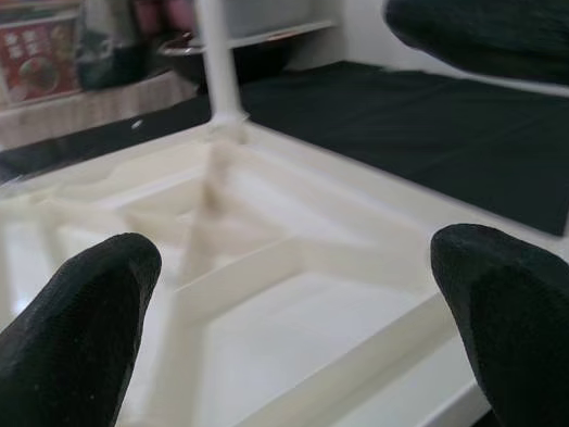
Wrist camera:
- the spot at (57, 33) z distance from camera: 101 centimeters.
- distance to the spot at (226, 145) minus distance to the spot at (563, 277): 51 centimeters.
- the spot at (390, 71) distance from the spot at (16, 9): 84 centimeters.
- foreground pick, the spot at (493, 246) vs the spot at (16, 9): The spot at (493, 246).
